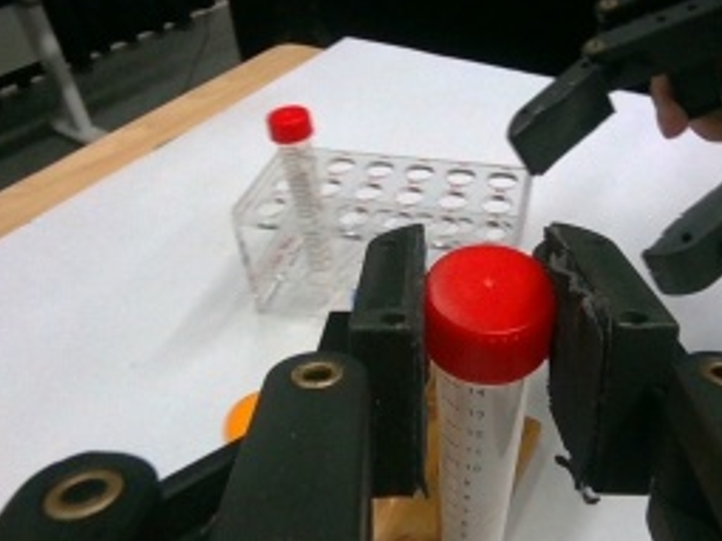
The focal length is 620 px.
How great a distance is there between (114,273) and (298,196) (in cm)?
17.1

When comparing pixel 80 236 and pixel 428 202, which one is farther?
pixel 80 236

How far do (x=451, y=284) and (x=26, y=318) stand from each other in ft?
1.24

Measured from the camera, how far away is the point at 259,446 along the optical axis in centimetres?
6.0

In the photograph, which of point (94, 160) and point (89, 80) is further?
point (89, 80)

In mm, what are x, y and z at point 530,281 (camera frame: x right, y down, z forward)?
(26, 2, 93)

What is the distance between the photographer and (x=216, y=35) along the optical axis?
2.50 meters

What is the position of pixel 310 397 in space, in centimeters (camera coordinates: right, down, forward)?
(-0.5, 1.3, 6.6)

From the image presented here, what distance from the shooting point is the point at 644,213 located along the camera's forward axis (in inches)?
16.20

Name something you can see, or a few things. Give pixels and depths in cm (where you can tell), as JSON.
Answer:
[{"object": "clear plastic rack", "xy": [394, 208]}, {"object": "red-capped tube", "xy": [485, 344], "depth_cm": 8.8}]

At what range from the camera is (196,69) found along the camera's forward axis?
2247mm

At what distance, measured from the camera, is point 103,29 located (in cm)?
232.1

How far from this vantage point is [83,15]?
224.9cm

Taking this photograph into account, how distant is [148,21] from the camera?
2455 millimetres

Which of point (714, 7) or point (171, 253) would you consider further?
point (171, 253)

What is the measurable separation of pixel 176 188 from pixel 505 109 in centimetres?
28.9

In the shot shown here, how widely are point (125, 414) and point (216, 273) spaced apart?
11.2 cm

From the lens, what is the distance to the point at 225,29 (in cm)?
252.8
